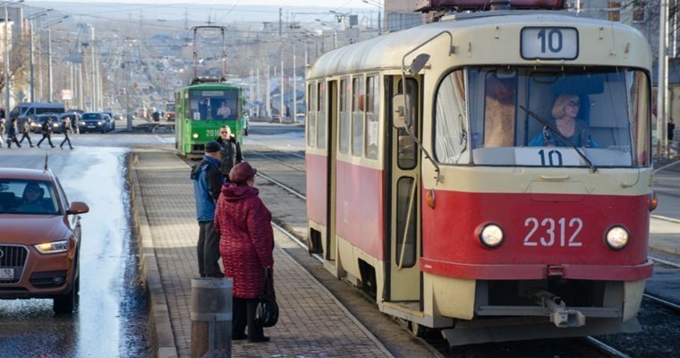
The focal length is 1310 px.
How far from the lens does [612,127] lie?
10281mm

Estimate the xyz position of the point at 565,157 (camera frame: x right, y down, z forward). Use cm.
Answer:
(173, -17, 1012)

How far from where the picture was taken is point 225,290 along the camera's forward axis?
30.1 ft

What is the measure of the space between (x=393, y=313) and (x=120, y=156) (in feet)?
132

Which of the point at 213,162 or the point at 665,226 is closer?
the point at 213,162

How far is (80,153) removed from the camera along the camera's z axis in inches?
2073

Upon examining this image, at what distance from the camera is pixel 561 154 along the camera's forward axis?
33.2 ft

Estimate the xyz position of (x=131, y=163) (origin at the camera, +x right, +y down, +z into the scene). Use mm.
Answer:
(-7046, -528, 44344)

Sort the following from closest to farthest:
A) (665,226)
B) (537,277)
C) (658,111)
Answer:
(537,277), (665,226), (658,111)

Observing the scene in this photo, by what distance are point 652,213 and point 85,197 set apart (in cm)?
1272

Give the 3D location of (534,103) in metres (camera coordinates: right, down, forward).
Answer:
(1.51, -0.58, 10.17)

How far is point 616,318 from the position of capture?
10.3m

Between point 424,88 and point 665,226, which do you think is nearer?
point 424,88

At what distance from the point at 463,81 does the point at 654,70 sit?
192 feet

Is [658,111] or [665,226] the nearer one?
[665,226]

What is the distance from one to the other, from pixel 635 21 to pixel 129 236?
60.7 meters

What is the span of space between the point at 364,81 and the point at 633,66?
290 centimetres

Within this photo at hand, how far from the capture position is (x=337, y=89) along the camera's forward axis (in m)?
14.0

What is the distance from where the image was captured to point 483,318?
10.6 metres

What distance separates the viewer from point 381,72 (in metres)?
11.6

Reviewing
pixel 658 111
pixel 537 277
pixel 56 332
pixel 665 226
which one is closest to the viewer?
pixel 537 277

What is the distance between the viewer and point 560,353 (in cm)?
1118

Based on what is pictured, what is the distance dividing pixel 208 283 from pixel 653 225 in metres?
15.2
